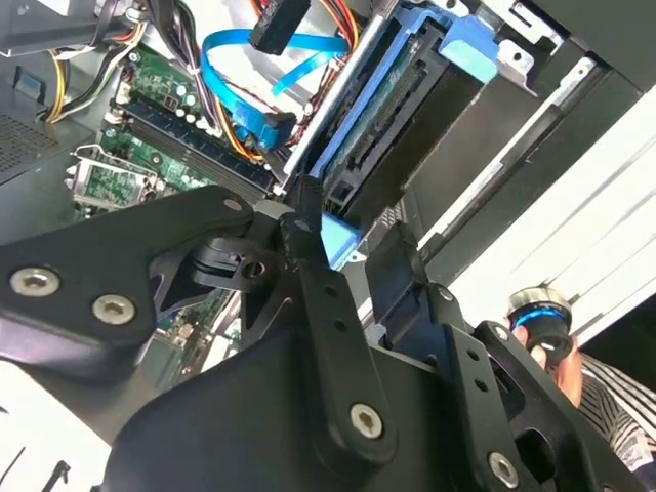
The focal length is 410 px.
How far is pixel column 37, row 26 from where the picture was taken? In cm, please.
21.0 centimeters or so.

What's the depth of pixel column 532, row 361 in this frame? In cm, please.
About 10.7 centimeters from the camera.

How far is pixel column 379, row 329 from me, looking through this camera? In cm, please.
Depth: 12.5 centimeters.

